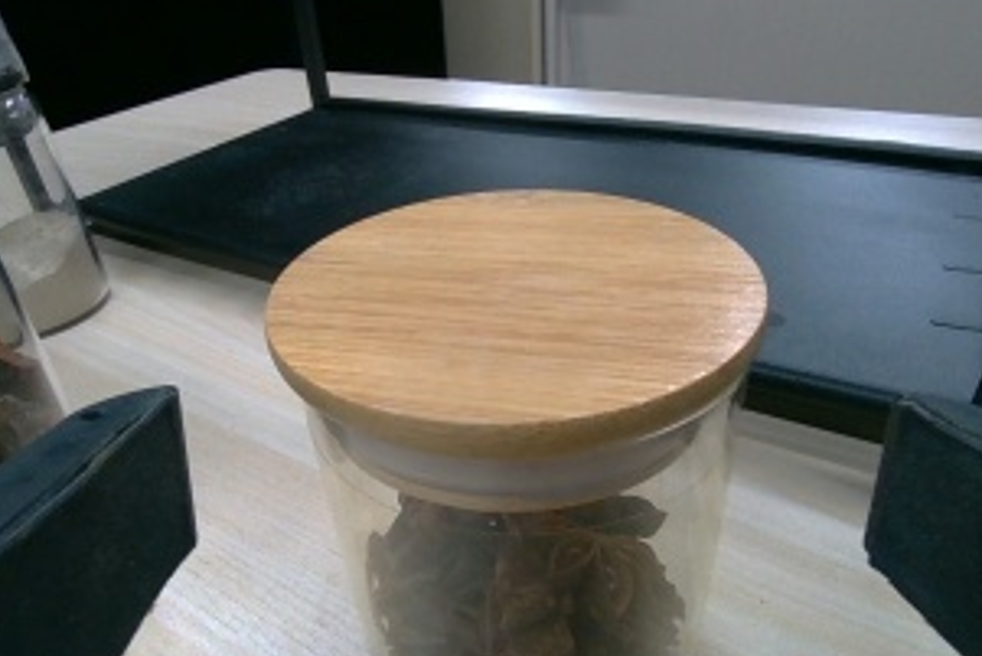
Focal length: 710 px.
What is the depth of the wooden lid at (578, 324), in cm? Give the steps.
Real size ≈ 6.1 cm
Edges: (269, 324), (761, 324)
Size in pixels = 761 - 269 = 492 px
Distance = focal length · real size / size in pixels = 710 · 6.1 / 492 = 8.8 cm
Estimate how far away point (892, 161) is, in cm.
31.2
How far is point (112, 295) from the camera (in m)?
0.298
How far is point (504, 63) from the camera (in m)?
1.701
